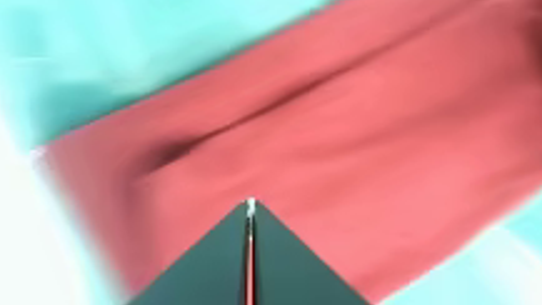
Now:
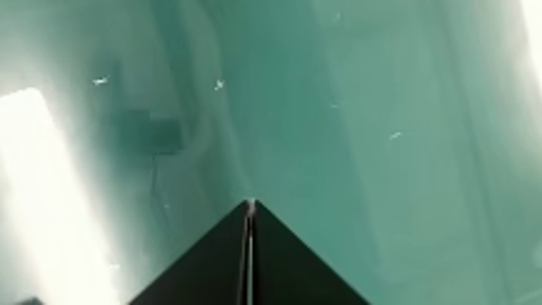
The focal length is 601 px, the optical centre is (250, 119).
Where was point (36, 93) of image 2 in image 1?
out of view
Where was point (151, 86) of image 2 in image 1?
out of view
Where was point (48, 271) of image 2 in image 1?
out of view
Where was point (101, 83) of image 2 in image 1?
out of view
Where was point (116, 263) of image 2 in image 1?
out of view
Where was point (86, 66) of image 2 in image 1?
out of view
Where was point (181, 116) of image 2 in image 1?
out of view
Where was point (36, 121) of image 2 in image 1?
out of view
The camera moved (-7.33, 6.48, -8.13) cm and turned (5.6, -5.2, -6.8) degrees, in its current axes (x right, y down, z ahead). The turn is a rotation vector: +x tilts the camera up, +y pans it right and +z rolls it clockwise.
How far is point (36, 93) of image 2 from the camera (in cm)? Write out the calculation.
In image 1: out of view, so can't triangulate
Estimated depth ≈ 38.3 cm
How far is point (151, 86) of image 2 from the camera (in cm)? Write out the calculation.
In image 1: out of view, so can't triangulate
Estimated depth ≈ 39.8 cm
